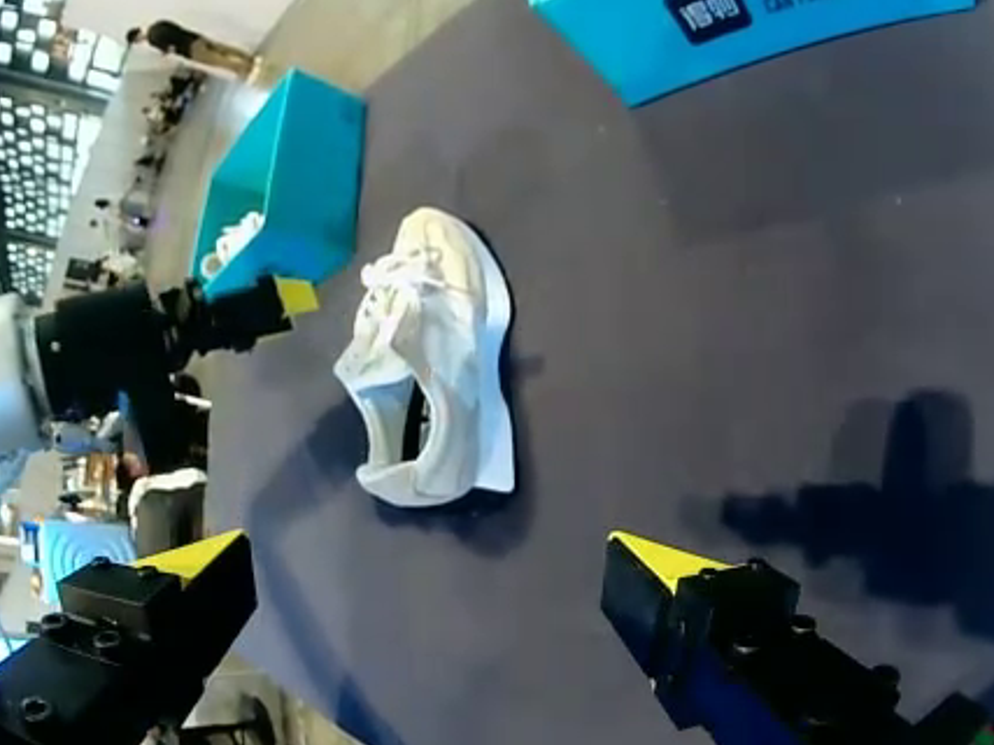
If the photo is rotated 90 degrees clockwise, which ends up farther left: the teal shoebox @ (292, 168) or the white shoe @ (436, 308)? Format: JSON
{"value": "the white shoe"}
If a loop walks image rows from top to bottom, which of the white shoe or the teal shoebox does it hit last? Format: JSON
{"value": "the white shoe"}
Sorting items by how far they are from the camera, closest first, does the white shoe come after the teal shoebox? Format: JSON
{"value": "no"}
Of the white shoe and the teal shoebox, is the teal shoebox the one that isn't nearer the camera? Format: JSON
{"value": "yes"}
